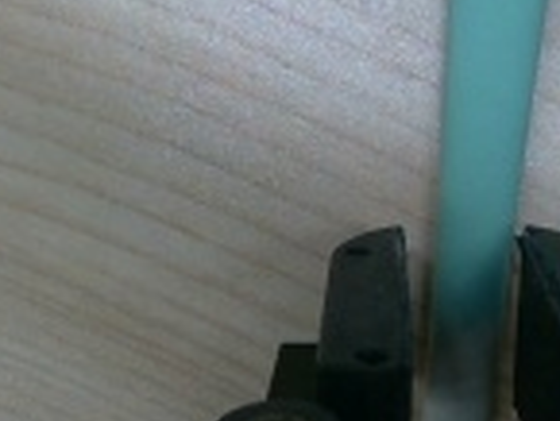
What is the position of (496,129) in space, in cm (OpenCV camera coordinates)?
(2.7, -1.0, 10.3)

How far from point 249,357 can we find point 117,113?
38mm

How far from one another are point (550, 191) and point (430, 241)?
2.4 cm

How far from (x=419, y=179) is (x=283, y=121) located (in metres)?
0.021

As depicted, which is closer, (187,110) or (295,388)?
(295,388)

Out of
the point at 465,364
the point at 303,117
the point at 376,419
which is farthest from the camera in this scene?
the point at 303,117

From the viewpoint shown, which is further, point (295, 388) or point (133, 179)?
point (133, 179)

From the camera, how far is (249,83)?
11.8cm

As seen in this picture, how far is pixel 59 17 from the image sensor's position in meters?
0.122

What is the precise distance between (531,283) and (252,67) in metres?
0.052

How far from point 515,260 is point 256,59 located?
4.6 centimetres

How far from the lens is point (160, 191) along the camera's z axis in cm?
12.0

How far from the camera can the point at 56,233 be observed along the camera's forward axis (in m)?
0.122

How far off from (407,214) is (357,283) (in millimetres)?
26

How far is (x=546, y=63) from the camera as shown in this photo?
112 mm

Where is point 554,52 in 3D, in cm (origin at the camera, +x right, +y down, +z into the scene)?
(3.8, -2.2, 11.2)

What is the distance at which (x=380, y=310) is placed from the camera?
0.078 meters

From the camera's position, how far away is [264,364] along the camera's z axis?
0.389ft

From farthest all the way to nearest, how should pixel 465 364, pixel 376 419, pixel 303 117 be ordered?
pixel 303 117 > pixel 465 364 > pixel 376 419

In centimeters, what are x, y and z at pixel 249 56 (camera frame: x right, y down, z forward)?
(-0.4, -2.1, 11.8)

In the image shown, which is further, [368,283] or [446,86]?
[446,86]

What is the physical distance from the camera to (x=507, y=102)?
0.106 meters

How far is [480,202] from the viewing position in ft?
0.310
